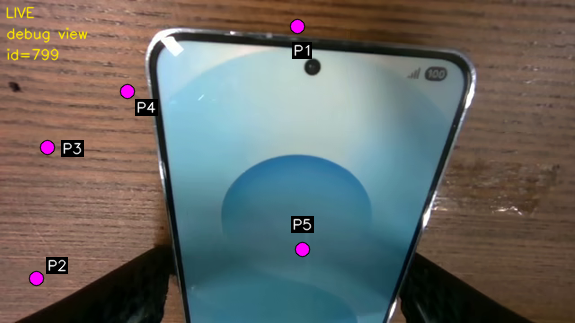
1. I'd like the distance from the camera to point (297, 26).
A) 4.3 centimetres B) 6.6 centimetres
B)
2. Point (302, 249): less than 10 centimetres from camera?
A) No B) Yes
B)
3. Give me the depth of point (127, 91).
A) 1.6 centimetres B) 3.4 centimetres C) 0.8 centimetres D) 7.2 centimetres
D)
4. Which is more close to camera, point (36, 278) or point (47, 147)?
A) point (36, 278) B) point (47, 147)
B)
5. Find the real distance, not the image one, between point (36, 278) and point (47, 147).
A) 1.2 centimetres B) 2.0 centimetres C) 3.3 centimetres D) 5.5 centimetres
D)
